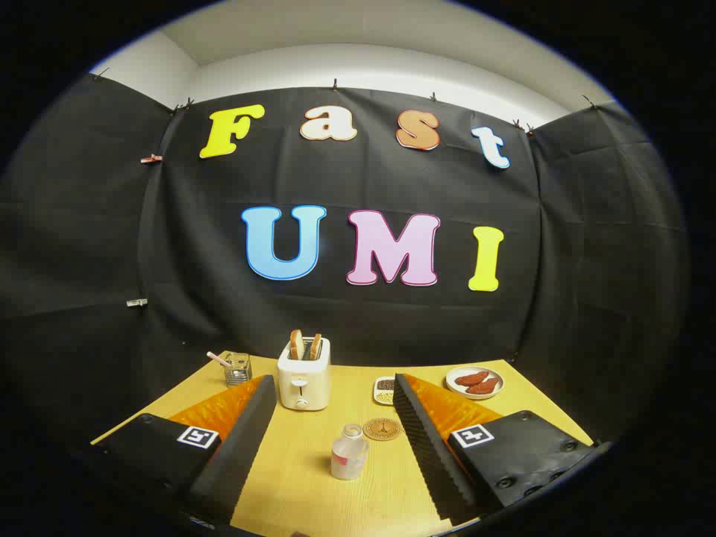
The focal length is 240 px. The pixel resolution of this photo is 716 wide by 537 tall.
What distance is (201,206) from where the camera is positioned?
2.595ft

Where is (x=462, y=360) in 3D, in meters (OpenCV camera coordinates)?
(0.480, 0.465, 0.955)

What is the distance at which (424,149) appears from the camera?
0.881 m

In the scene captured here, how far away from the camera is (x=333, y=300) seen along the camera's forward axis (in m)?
0.876

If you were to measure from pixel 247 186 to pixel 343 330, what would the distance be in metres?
0.728

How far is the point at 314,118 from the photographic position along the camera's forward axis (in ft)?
2.687

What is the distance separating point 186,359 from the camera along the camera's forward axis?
79.0cm

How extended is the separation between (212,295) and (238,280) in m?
0.127

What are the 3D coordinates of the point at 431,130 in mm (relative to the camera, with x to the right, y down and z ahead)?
(334, -692, 876)

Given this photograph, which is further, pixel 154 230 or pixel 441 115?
pixel 441 115

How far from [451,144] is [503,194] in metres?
0.347

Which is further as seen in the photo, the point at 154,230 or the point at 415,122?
the point at 415,122

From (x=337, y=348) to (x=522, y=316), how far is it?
904 millimetres

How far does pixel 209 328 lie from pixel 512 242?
1374 mm

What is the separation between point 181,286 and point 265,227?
45.6 centimetres

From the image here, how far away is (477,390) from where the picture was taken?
58.4cm

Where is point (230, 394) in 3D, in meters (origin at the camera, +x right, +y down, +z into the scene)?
(-0.068, 0.079, 0.103)

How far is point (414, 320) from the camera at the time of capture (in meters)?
0.916

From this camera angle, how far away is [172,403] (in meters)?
0.415

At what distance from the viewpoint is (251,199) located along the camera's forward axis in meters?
0.818
